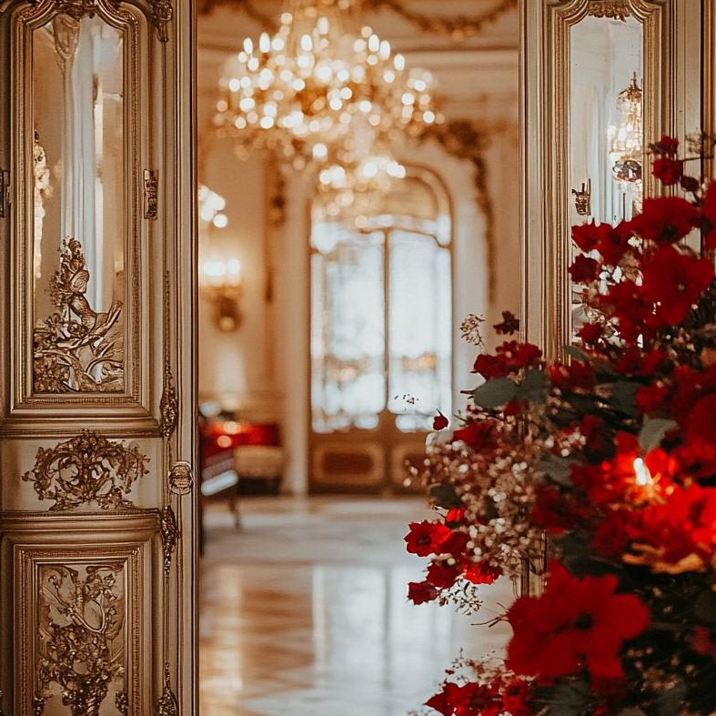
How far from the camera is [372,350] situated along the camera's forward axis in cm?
1238

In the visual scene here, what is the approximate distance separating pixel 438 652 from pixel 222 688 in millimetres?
1191

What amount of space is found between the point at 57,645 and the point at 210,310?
876cm

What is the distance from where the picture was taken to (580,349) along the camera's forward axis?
1974mm

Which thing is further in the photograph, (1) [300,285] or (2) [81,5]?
(1) [300,285]

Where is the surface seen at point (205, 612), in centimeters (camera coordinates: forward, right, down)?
(703, -89, 149)

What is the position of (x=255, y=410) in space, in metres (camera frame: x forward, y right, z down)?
(12.28, -1.06, 0.54)

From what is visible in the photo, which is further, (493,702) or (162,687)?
(162,687)

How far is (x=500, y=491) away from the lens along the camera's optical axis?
166 centimetres

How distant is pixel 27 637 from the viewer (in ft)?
11.8

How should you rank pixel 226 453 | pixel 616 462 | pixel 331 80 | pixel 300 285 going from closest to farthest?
pixel 616 462 → pixel 331 80 → pixel 226 453 → pixel 300 285

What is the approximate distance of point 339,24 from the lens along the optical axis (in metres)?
8.58

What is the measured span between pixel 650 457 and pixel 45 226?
96.7 inches

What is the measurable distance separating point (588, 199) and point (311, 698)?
8.92 feet

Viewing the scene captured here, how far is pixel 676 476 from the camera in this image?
5.15 feet

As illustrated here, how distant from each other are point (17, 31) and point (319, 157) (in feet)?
17.6

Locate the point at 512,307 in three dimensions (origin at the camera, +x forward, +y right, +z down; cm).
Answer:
(1159, 151, -49)

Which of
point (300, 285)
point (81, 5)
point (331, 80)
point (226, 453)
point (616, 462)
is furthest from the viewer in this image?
point (300, 285)

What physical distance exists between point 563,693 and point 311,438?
427 inches

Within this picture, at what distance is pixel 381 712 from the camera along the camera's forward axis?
4.89 meters

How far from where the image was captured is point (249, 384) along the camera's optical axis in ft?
40.3

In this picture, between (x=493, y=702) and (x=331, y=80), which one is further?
(x=331, y=80)

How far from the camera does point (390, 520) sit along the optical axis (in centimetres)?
1092
